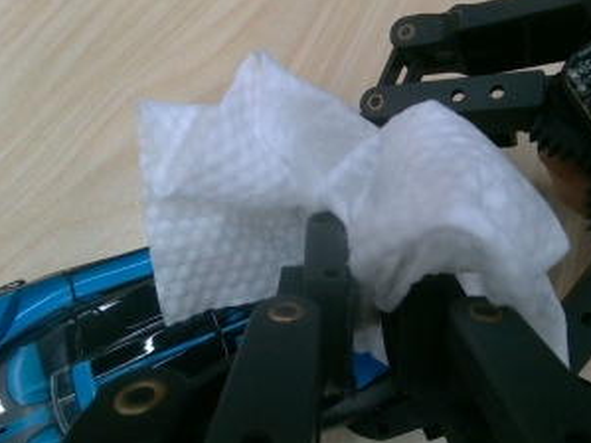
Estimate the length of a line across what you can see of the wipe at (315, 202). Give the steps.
Real size ≈ 9.6 cm
Endpoints: (142, 178), (563, 238)
Size in the image = √((563 - 142)² + (238 - 178)²) = 425 px
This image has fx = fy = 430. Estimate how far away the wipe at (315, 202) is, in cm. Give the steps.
Depth = focal length · real size / size in the image = 430 · 9.6 / 425 = 9.7 cm
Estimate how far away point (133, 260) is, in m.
0.097
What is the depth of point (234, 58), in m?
0.178
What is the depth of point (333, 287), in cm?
7.4
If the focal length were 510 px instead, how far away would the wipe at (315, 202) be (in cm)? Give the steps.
Depth = focal length · real size / size in the image = 510 · 9.6 / 425 = 11.5 cm
